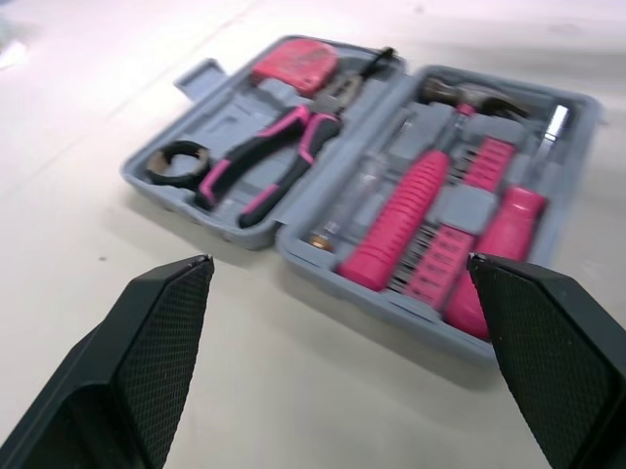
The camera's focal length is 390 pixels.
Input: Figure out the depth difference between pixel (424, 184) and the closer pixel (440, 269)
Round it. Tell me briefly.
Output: About 3 centimetres further away.
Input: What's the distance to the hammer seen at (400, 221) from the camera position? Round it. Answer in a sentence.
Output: The depth is 19 centimetres.
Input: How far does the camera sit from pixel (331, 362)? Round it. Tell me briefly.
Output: Around 17 centimetres.
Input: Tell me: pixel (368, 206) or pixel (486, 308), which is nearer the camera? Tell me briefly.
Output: pixel (486, 308)
